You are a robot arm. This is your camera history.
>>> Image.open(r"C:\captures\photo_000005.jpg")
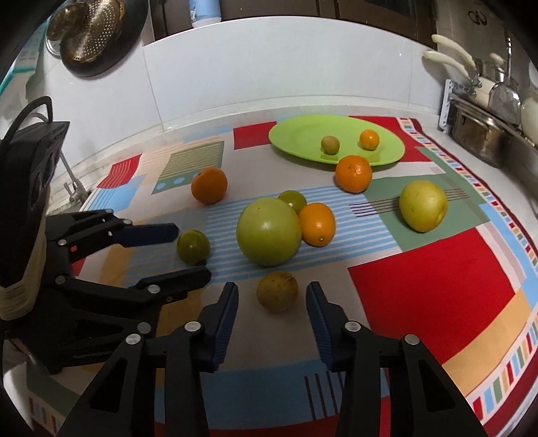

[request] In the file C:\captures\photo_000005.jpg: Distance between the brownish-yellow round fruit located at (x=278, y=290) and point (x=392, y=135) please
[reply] 333mm.
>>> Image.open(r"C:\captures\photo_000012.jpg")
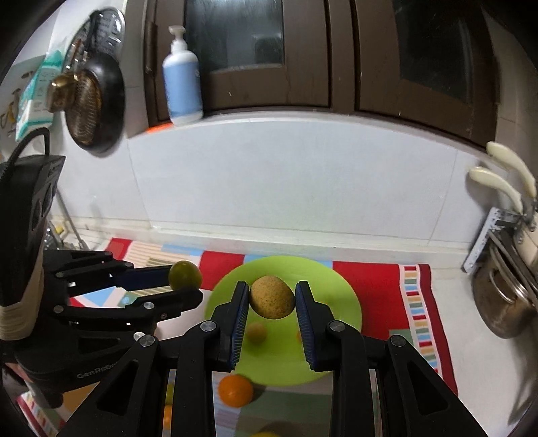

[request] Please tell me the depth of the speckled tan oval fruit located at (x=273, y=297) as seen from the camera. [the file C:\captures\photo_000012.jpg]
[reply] 113mm.
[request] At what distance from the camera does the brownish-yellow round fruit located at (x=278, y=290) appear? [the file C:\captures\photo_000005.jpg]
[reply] 118mm.
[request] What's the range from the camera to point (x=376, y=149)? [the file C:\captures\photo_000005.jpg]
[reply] 272mm.
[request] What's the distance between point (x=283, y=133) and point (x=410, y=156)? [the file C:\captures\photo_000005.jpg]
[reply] 220mm.
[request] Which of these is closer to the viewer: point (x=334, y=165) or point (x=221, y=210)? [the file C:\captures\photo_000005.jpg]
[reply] Point (x=221, y=210).
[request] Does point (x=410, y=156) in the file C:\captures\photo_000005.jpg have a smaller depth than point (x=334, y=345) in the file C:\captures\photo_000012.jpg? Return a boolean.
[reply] False
